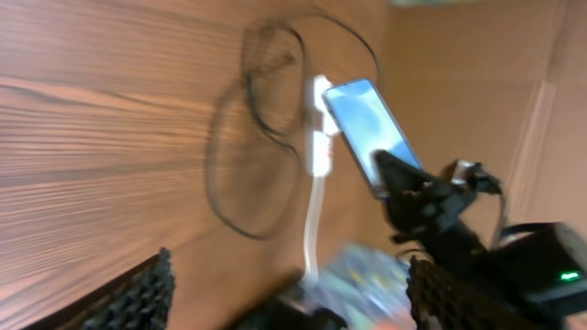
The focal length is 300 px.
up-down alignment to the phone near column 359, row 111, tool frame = 33 mm down
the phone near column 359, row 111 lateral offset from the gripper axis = 83 mm to the right
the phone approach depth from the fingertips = 301 mm
